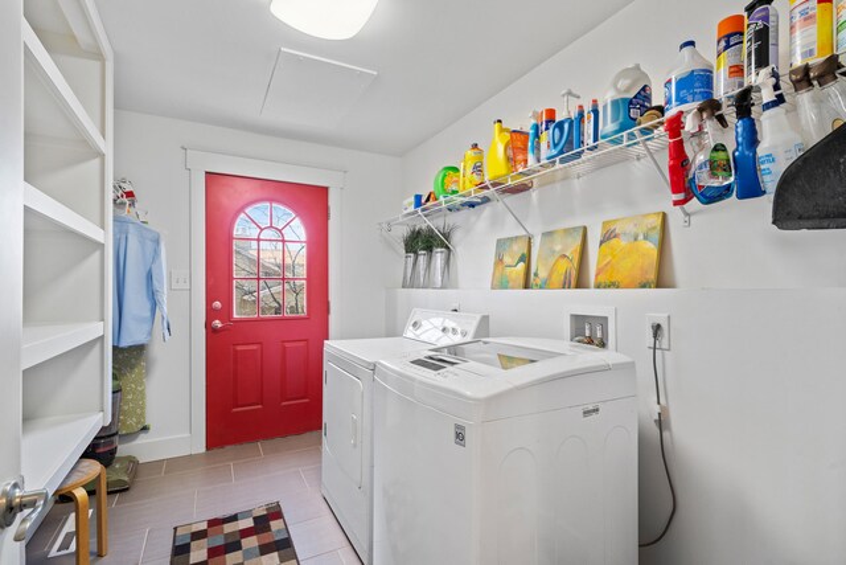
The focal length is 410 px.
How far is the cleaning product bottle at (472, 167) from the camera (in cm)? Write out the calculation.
Edges: (473, 143), (473, 189)
True span ≈ 24.8 cm
Apparent span = 189 − 143 = 46 px
Distance from the camera = focal length × true span ÷ apparent span = 410 × 24.8 ÷ 46 = 221.0 cm
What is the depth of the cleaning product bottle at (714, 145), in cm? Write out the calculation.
Edges: (704, 101), (714, 203)
True span ≈ 29.2 cm
Apparent span = √((714 − 704)² + (203 − 101)²) = 102 px
Distance from the camera = focal length × true span ÷ apparent span = 410 × 29.2 ÷ 102 = 117.4 cm
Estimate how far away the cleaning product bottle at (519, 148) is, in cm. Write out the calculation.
Edges: (519, 129), (517, 172)
True span ≈ 19.6 cm
Apparent span = √((519 − 517)² + (172 − 129)²) = 43 px
Distance from the camera = focal length × true span ÷ apparent span = 410 × 19.6 ÷ 43 = 186.9 cm
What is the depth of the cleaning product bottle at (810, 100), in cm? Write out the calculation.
Edges: (797, 66), (820, 140)
True span ≈ 18.0 cm
Apparent span = √((820 − 797)² + (140 − 66)²) = 77 px
Distance from the camera = focal length × true span ÷ apparent span = 410 × 18.0 ÷ 77 = 95.8 cm
